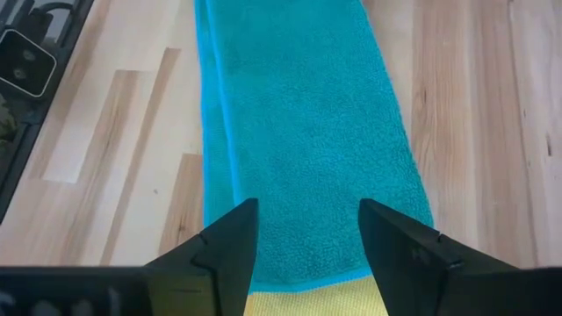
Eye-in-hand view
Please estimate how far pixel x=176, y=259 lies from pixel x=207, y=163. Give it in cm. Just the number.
16.8
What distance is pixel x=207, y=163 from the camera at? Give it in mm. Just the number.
224
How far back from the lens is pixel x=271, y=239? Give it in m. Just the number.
0.197
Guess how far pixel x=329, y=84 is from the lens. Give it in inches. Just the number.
9.1
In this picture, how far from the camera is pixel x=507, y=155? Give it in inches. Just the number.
8.0
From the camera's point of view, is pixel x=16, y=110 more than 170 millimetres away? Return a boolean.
True
